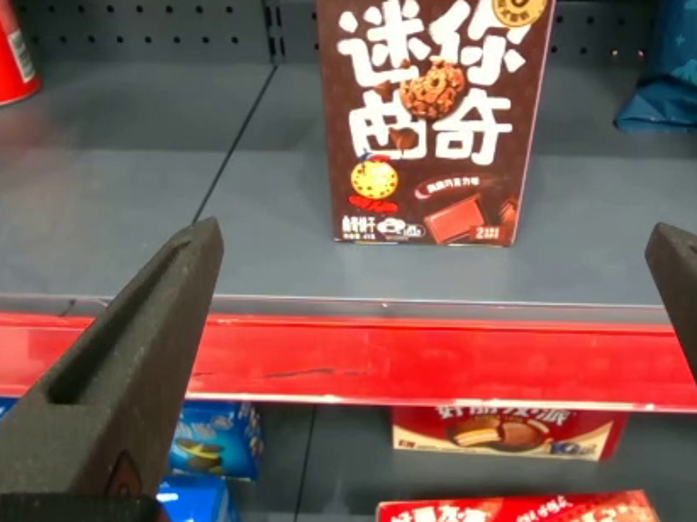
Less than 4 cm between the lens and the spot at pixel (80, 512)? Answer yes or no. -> No.
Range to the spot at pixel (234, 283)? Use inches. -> The depth is 10.6 in.
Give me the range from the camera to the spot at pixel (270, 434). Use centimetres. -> 66.3 cm from the camera.
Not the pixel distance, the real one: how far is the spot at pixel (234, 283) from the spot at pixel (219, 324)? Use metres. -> About 0.024 m.
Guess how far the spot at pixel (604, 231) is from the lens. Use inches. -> Looks like 11.4 in.
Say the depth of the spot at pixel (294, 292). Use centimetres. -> Approximately 26.2 cm.
